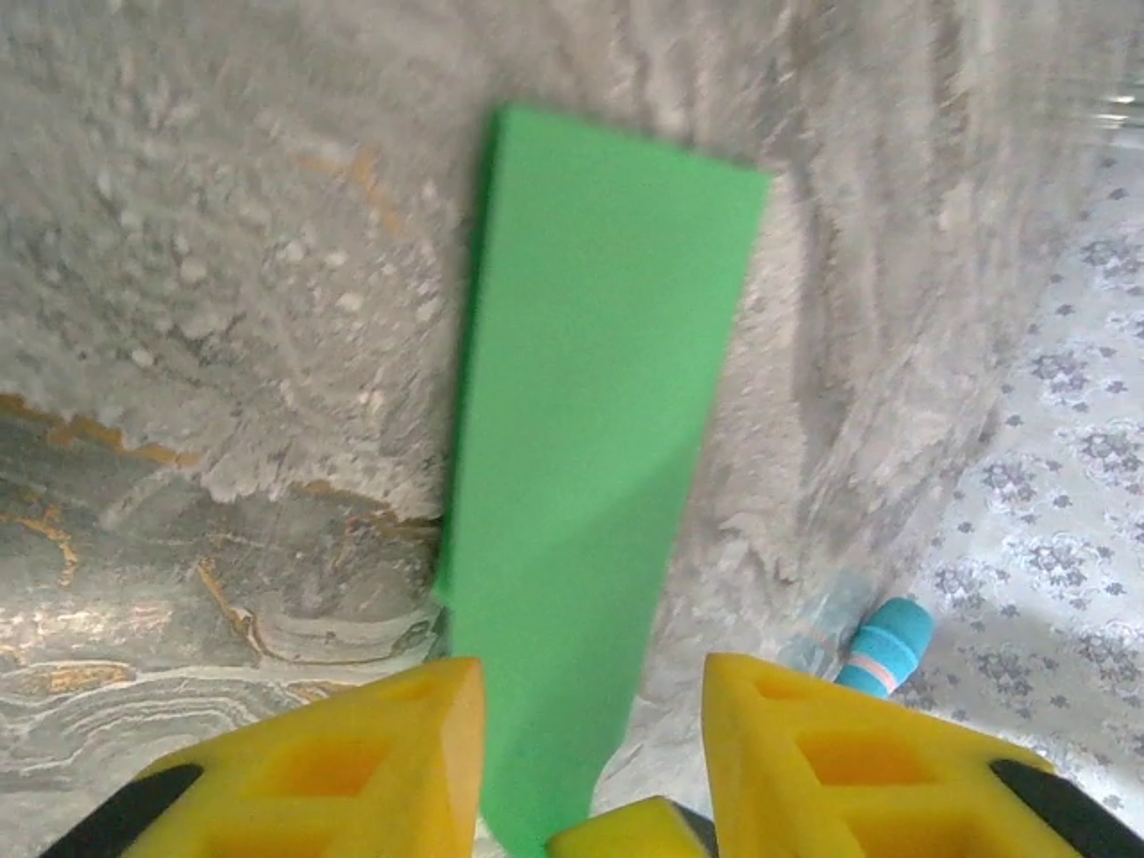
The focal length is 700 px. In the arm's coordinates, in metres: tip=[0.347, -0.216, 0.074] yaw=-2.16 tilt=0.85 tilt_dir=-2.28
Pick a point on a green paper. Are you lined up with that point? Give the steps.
Green paper: at (614, 251)
Spot straight below the gripper: (342, 513)
Offset right in the image ≈ 0.072 m
Offset up in the image ≈ 0.033 m
Image right, in the arm's axes = (cos(yaw), sin(yaw)) = (cos(-2.16), sin(-2.16)) = (-0.556, -0.831)
Image up, in the arm's axes = (-sin(yaw), cos(yaw)) = (0.831, -0.556)
Move = offset right × image right + offset up × image up = 0.072 × (-0.556, -0.831) + 0.033 × (0.831, -0.556) = (-0.013, -0.078) m
Goal = tip + move = (0.347, -0.216) + (-0.013, -0.078) = (0.334, -0.294) m
Distance to move = √((-0.013)² + (-0.078)²) = 0.079 m
Lined up (within 0.02 m)? 0.079 ≥ 0.02, so no
